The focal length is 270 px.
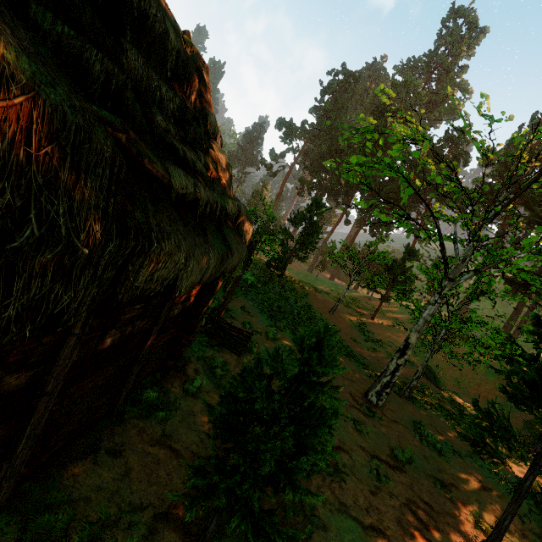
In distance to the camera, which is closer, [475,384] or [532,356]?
[532,356]

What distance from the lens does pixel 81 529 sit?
133 inches

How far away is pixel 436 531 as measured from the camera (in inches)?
265

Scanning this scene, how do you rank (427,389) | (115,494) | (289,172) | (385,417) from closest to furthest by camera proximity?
(115,494) < (385,417) < (427,389) < (289,172)

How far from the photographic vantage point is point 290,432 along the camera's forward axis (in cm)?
301

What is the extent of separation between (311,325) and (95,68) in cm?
1771

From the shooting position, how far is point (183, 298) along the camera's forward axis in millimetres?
5672

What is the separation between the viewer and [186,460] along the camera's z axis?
505cm

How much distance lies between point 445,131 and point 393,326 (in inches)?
1388

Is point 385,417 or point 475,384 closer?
point 385,417

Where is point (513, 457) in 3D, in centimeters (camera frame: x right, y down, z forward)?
(1217, 937, 1359)

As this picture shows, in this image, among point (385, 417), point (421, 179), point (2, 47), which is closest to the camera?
point (2, 47)

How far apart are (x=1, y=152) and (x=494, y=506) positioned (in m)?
13.7

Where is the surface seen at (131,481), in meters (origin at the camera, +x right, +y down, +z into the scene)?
(-2.18, 3.30, 4.25)

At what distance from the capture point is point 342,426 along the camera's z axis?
906 cm

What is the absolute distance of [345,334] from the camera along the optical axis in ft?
69.7

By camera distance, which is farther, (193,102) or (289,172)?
(289,172)

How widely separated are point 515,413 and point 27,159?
28.3m

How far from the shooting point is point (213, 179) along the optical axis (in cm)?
457

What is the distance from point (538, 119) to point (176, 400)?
51.9 meters

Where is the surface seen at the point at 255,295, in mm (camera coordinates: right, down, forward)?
(-1004, 1546, 17359)

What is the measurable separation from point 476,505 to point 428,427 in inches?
130

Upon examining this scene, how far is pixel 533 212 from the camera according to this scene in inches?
1227
